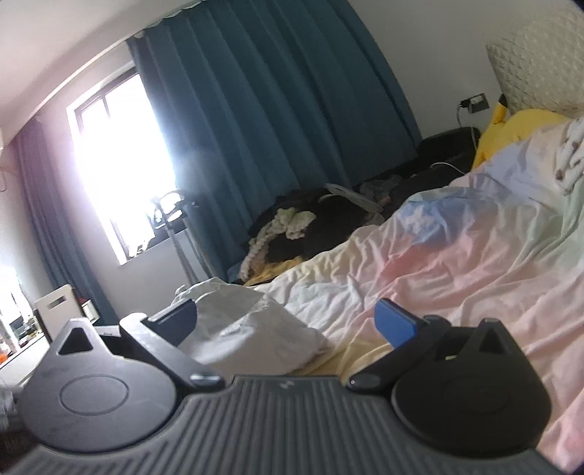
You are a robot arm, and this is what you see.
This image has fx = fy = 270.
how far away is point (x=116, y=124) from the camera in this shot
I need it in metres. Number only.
1.68

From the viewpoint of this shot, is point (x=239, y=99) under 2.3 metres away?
yes

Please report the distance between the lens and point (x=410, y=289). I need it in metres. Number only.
0.39

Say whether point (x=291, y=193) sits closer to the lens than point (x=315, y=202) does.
no

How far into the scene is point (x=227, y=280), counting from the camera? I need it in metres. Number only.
1.54

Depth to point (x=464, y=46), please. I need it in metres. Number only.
0.88

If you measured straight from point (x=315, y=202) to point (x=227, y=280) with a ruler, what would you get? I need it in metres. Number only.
0.67

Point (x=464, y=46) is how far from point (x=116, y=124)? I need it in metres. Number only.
2.33

